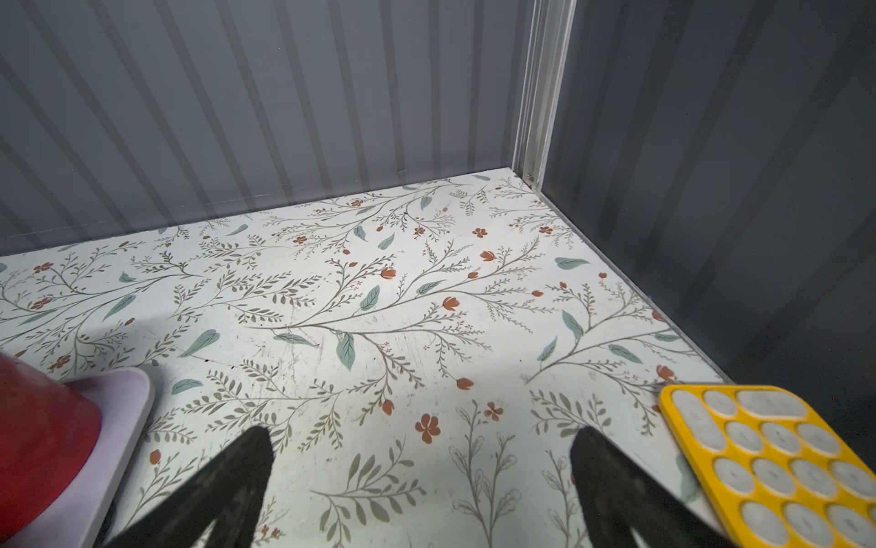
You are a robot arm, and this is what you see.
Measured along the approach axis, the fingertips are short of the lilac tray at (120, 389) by 11 centimeters.
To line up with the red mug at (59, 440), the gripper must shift left.
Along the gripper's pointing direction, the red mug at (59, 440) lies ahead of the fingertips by 6 centimeters.
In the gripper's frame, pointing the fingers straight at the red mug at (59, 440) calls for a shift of 22 centimeters left and 9 centimeters down.
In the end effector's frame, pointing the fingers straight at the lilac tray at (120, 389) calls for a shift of 23 centimeters left and 10 centimeters down.
